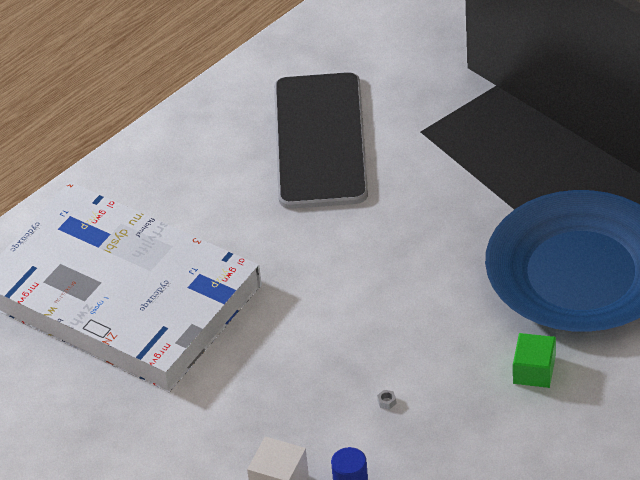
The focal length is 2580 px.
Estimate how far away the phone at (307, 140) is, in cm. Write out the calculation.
Actual span ≈ 7.2 cm
Opposite edges: (276, 143), (363, 137)
Span in the image = √((363 - 276)² + (143 - 137)²) = 87 px
Distance from the camera = focal length × actual span / span in the image = 2580 × 7.2 / 87 = 213.5 cm
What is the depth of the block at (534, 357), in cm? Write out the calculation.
Actual span ≈ 3.9 cm
Opposite edges: (531, 385), (537, 335)
Span in the image = √((537 - 531)² + (385 - 335)²) = 50 px
Distance from the camera = focal length × actual span / span in the image = 2580 × 3.9 / 50 = 201.2 cm
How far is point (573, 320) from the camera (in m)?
1.985
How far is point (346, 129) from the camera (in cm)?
215.1
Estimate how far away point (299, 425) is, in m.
1.949
